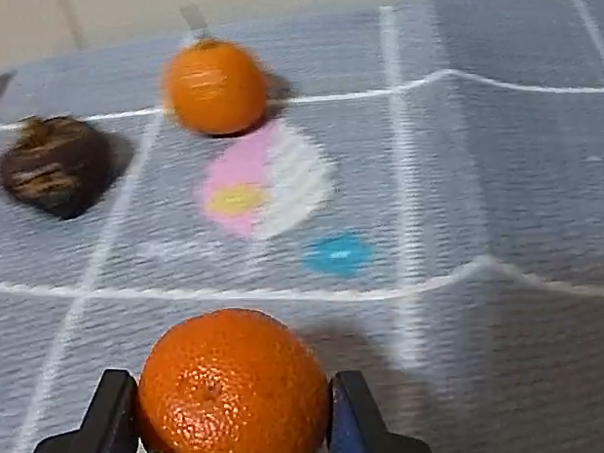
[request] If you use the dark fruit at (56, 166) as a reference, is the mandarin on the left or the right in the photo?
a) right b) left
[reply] a
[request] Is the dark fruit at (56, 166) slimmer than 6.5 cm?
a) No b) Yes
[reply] b
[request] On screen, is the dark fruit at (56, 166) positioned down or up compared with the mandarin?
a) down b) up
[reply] b
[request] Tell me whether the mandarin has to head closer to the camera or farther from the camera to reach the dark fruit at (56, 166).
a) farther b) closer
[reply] a
